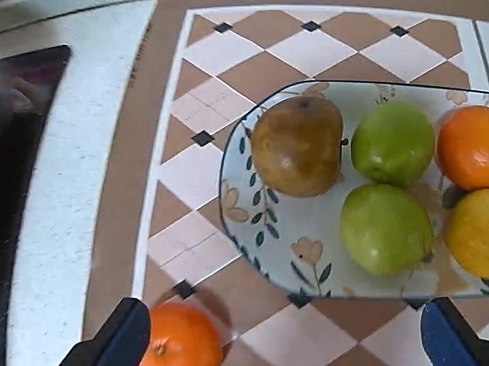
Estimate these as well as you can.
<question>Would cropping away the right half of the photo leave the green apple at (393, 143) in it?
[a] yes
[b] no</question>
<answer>b</answer>
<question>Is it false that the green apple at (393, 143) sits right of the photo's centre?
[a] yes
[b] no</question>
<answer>b</answer>
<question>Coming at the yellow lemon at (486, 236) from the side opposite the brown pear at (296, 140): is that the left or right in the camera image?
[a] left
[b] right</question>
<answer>b</answer>
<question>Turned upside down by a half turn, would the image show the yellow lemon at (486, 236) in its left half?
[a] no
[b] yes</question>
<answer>b</answer>
